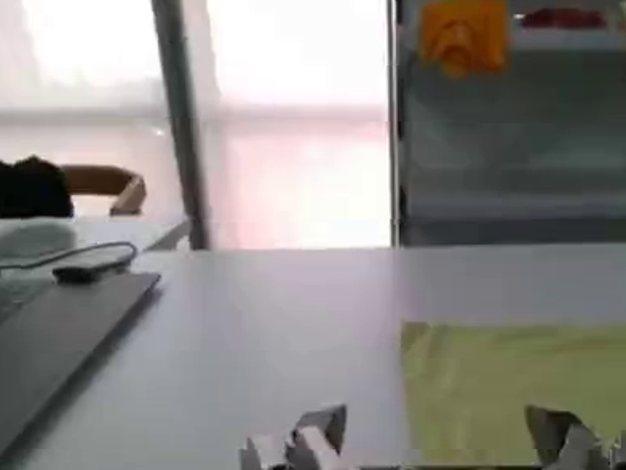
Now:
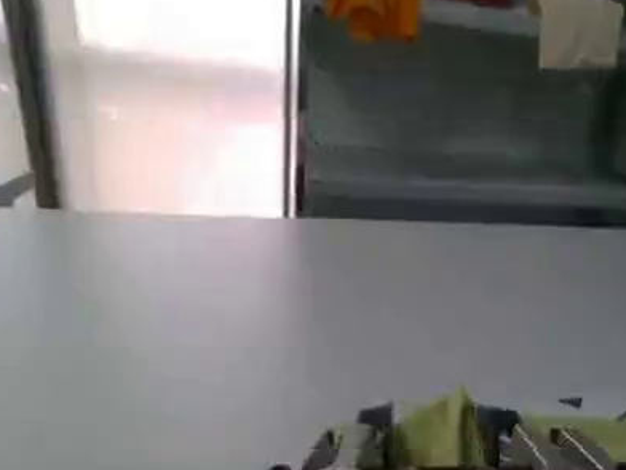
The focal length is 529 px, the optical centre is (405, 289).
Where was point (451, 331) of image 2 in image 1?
[510, 342]
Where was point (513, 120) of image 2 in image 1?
[613, 130]
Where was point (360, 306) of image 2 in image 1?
[436, 322]
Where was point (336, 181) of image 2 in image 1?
[435, 204]
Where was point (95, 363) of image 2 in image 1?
[239, 368]
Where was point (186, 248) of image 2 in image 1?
[302, 278]
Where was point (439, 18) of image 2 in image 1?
[527, 46]
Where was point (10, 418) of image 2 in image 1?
[188, 404]
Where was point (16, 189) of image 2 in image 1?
[179, 234]
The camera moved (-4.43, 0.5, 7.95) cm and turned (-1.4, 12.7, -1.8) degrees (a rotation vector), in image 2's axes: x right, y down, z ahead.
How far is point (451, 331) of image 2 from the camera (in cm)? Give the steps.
Match in image 1: (510, 342)
Lens distortion: small
With the camera's turn undone = (510, 342) rotated by (1.4, -12.7, 1.8) degrees = (390, 329)
Shift in x = 390 - 451 = -61 px
Pixels from centre = 390 - 405 = -15 px
Depth = (focal length * move right - pixels from centre * move ahead) / shift = (529 * (-4.43) - (-15) * 7.95) / (-61) = (-2343.47 - (-119.25)) / (-61) = -2224.22 / (-61) = 36.5 cm
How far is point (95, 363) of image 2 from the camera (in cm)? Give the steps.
Match in image 1: (239, 368)
Lens distortion: small
With the camera's turn undone = (239, 368) rotated by (1.4, -12.7, 1.8) degrees = (96, 355)
Shift in y = 355 - 363 = -8 px, too small to triangulate
Depth: about 28.9 cm
